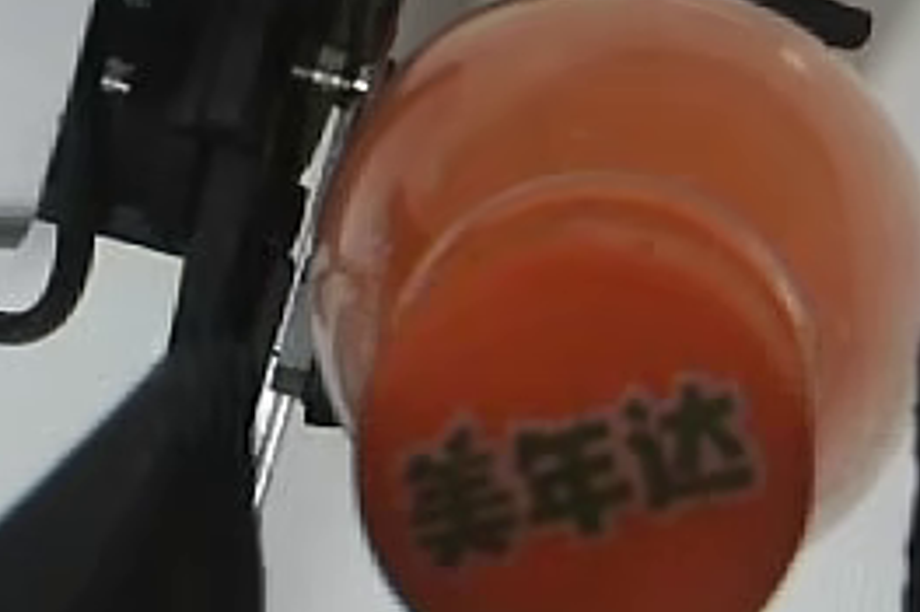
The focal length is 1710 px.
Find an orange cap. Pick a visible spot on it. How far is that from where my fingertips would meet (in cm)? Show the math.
Where the fingertips would meet: at (590, 471), depth ≈ 12.1 cm
Orange cap: at (585, 445), depth ≈ 9.9 cm
Ahead = object depth - fingertip depth = 9.9 - 12.1 = -2.2 cm
Right of the fingertips ≈ 0.0 cm
Down from the fingertips ≈ -0.6 cm
Distance = √(ahead² + right² + down²) = √((-2.2)² + 0.0² + (-0.6)²) = 2.3 cm
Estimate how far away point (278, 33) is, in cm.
23.6
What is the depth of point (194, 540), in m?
0.10
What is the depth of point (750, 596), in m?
0.10
